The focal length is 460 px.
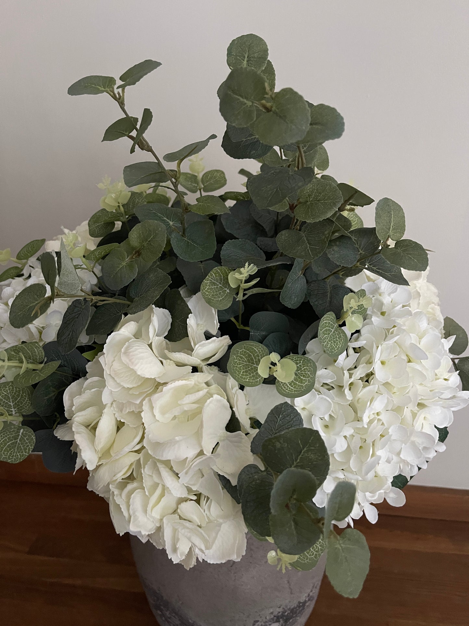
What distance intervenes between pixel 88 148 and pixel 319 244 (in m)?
0.58

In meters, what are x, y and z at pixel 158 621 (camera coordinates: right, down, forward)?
(-0.10, 0.42, 0.63)

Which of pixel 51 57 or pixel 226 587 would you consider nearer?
pixel 226 587

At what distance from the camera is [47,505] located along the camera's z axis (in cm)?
96

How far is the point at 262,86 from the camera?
0.31m

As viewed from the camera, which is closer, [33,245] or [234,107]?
[234,107]

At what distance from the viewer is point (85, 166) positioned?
83 cm

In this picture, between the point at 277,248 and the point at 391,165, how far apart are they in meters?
0.40

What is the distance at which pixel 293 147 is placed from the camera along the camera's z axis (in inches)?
14.9

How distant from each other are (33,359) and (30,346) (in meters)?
0.01

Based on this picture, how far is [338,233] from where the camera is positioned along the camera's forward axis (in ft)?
1.46

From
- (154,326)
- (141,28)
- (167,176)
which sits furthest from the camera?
(141,28)

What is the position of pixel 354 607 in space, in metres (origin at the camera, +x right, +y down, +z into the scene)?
(0.19, 0.48, 0.75)

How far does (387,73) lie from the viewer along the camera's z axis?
71 cm

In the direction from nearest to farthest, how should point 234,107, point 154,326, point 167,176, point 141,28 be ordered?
point 234,107 → point 154,326 → point 167,176 → point 141,28

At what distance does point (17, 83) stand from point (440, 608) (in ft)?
3.67

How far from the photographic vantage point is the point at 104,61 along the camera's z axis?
0.76 meters

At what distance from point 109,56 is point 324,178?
18.3 inches

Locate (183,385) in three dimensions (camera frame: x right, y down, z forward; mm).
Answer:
(-42, 59, 379)

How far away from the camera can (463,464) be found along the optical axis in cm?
93

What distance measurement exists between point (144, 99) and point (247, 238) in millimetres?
419

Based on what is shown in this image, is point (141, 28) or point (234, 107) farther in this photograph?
point (141, 28)

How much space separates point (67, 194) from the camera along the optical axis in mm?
863
